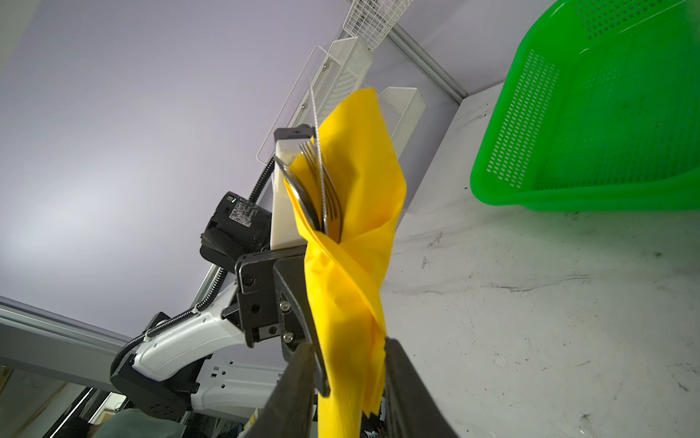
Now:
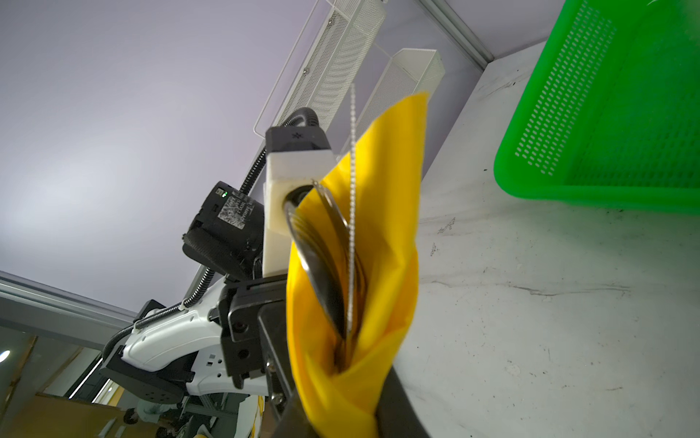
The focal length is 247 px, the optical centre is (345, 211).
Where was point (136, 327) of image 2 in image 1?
[147, 336]
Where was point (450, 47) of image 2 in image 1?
[429, 86]
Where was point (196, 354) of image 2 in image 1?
[202, 363]
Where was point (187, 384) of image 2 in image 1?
[192, 396]
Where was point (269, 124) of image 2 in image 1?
[271, 152]
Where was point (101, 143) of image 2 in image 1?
[114, 171]
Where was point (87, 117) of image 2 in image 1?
[104, 148]
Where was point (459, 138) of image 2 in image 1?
[442, 162]
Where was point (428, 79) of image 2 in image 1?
[411, 112]
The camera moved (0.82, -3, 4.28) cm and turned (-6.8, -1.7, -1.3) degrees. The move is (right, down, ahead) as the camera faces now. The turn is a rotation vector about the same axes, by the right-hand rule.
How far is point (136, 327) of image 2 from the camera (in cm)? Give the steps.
Match in image 1: (147, 336)
Lens distortion: small, but non-square pixels can throw off triangulation
Estimated depth ≈ 32.6 cm
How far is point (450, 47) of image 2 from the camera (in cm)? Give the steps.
Match in image 1: (429, 86)
Lens distortion: small, but non-square pixels can throw off triangulation
Estimated depth ≈ 65.2 cm
